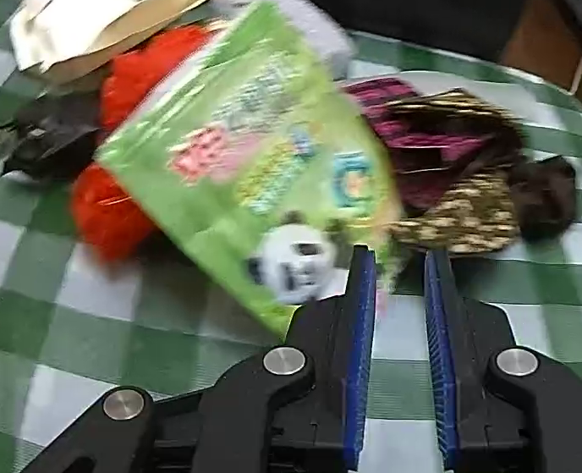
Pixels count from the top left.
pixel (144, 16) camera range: 233 mm
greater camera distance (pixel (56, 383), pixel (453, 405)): pixel (56, 383)
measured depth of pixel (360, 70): 317 mm
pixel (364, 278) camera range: 111 mm
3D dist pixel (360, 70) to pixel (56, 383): 252 mm
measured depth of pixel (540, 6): 1168 mm
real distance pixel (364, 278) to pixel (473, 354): 32 mm
